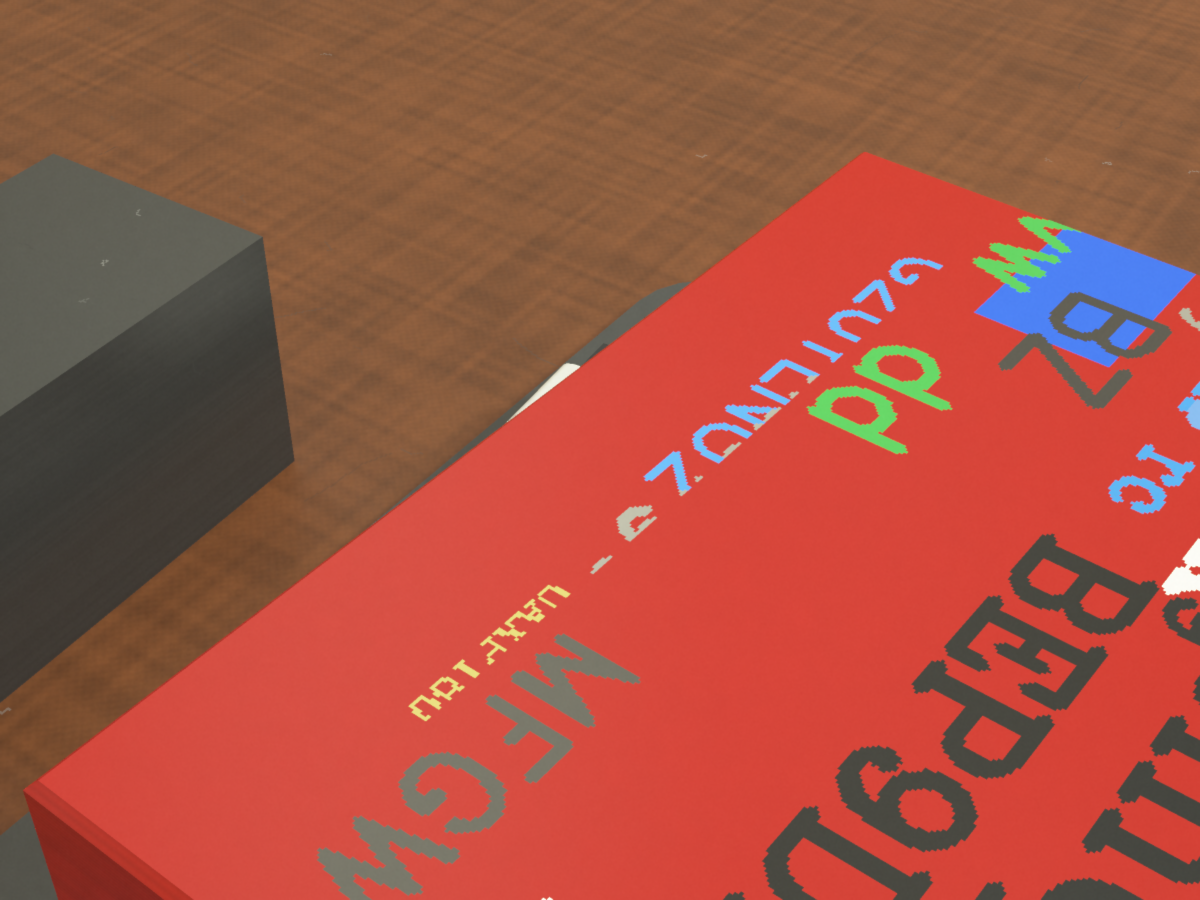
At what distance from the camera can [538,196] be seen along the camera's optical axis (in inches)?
13.16

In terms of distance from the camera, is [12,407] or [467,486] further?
[12,407]

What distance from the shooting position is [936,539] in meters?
0.130

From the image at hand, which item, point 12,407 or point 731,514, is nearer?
point 731,514

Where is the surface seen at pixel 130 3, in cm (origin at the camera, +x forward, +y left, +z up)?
(39.7, 10.6, 10.1)

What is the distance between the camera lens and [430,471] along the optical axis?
0.894 feet

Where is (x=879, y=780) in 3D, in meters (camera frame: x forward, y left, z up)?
(0.112, -0.018, -0.021)

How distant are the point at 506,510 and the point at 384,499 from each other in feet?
0.453

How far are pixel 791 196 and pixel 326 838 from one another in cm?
24.3

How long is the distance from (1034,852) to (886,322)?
56mm

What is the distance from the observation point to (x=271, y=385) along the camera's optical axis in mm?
262

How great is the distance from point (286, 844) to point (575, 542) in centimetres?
3.3

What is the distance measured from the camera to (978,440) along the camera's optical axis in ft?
0.454

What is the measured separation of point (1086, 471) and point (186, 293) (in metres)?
0.141

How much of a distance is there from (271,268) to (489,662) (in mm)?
207

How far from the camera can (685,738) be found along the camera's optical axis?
11.5 centimetres

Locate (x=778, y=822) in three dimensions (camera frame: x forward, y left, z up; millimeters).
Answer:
(110, -11, -23)

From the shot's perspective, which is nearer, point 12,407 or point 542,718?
point 542,718

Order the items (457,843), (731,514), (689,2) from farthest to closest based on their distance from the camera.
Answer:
1. (689,2)
2. (731,514)
3. (457,843)

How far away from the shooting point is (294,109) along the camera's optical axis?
36.0 centimetres

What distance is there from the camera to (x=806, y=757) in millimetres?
114

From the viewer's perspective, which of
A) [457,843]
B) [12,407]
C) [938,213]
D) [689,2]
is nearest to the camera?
[457,843]

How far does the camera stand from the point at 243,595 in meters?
0.251
